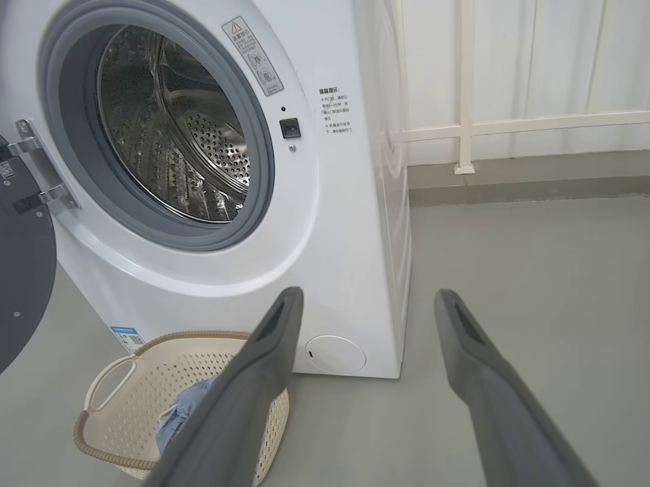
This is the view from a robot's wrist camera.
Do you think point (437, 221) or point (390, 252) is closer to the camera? point (390, 252)
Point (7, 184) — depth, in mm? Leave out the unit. 468
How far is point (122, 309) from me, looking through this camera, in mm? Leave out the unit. 653
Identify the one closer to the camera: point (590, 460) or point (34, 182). point (590, 460)
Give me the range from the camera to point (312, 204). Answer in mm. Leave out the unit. 436
